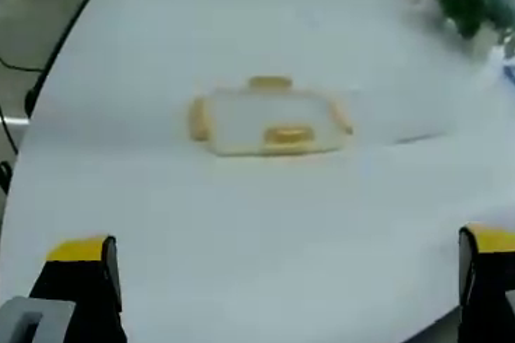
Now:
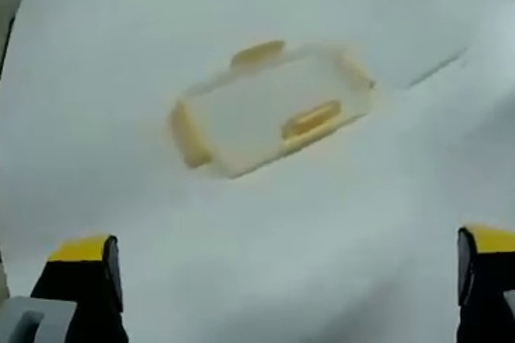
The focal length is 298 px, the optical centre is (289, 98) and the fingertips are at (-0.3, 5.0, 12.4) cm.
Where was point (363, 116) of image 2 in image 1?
[335, 151]
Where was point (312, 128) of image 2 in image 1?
[289, 142]
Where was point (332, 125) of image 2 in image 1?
[307, 148]
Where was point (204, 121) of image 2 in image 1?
[213, 114]
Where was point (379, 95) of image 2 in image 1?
[354, 141]
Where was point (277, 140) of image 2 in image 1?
[260, 141]
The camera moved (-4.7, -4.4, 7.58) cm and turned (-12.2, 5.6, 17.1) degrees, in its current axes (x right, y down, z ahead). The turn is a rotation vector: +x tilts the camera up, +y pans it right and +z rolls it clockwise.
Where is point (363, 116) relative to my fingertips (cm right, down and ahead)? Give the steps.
Match in image 1: (335, 151)
Lens distortion: small
Corrected for the turn = (335, 151) rotated by (12.2, -5.6, -17.1) degrees = (309, 76)
Disparity in x = 309 - 363 = -54 px
Pixels from centre = 309 - 289 = 20 px
Depth = (focal length * move right - pixels from centre * move ahead) / disparity = (298 * (-4.7) - 20 * 7.58) / (-54) = (-1400.6 - 151.6) / (-54) = -1552.2 / (-54) = 28.7 cm
Right of the camera ~ 7.2 cm
Down from the camera ~ 1.9 cm
From the fingertips = (right, down, depth) - fingertips = (7.2, 1.9, 28.7) - (-0.3, 5.0, 12.4) = (7.5, -3.1, 16.3) cm
Between the fingers? no
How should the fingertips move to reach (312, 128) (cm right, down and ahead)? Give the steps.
Match in image 1: (289, 142)
Lens distortion: small
Corrected for the turn = (289, 142) rotated by (12.2, -5.6, -17.1) degrees = (264, 82)
Disparity in x = 264 - 312 = -48 px
Pixels from centre = 264 - 289 = -25 px
Depth = (focal length * move right - pixels from centre * move ahead) / disparity = (298 * (-4.7) - (-25) * 7.58) / (-48) = (-1400.6 - (-189.5)) / (-48) = -1211.1 / (-48) = 25.2 cm
Right of the camera = (x - centre x) * depth / focal length = (312 - 289) * 25.2 / 298 = 1.9 cm
Down from the camera = (y - centre y) * depth / focal length = (128 - 98) * 25.2 / 298 = 2.5 cm
From the fingertips = (right, down, depth) - fingertips = (1.9, 2.5, 25.2) - (-0.3, 5.0, 12.4) = (2.2, -2.5, 12.8) cm
Between the fingers? no
